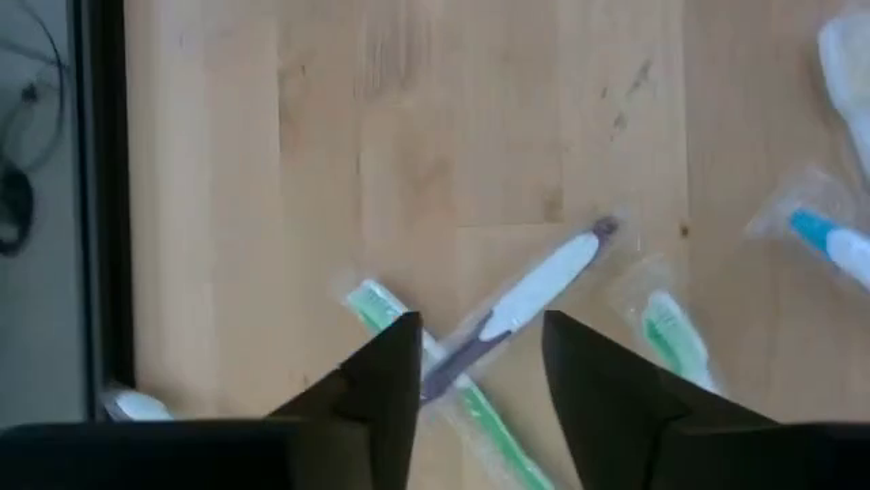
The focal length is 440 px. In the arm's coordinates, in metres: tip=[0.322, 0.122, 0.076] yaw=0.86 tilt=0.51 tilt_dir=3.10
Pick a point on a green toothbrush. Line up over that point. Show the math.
Green toothbrush: at (373, 301)
Going straight down, the gripper lands at: (526, 302)
Offset right in the picture: about -0.072 m
Offset up in the picture: about -0.002 m
Picture right, in the arm's axes = (cos(yaw), sin(yaw)) = (cos(0.86), sin(0.86)) = (0.652, 0.758)
Picture up, in the arm's axes = (-sin(yaw), cos(yaw)) = (-0.758, 0.652)
Move = offset right * picture right + offset up * picture up = -0.072 * (0.652, 0.758) + (-0.002) * (-0.758, 0.652) = (-0.045, -0.056) m
Target = tip + move = (0.322, 0.122) + (-0.045, -0.056) = (0.277, 0.066) m
Length of the move = sqrt((-0.045)^2 + (-0.056)^2) = 0.072 m
Lined up already (within 0.02 m)? 0.072 >= 0.02, so no
